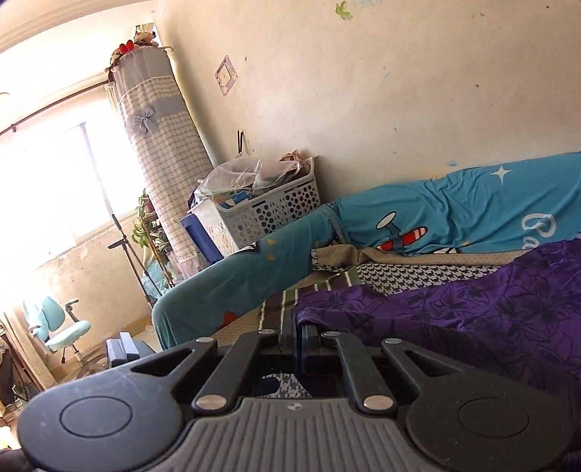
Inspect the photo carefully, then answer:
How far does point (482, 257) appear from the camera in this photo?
0.475 meters

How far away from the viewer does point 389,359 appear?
0.252ft

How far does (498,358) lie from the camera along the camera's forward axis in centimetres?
25.5

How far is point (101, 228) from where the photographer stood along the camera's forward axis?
2.247 m

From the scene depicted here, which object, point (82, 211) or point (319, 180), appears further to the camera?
point (82, 211)

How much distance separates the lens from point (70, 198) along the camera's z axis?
204.0cm

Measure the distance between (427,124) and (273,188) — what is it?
48.8cm

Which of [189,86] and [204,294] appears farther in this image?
[189,86]

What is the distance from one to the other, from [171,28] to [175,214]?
4.153 feet

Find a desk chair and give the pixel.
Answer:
[63,331]

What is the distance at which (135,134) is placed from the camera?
1.316 metres

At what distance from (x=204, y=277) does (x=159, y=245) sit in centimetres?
129.7

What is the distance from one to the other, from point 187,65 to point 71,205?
1690mm

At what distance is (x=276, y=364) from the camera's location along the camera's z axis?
89 millimetres

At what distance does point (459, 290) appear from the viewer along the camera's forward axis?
40.6 centimetres

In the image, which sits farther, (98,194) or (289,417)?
(98,194)

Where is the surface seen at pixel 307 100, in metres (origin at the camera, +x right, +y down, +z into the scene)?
(0.055, -0.457, 0.885)

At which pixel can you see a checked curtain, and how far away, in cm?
(166,155), 133.8 cm

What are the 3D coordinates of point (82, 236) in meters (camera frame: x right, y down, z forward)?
(-1.921, -0.022, 2.132)
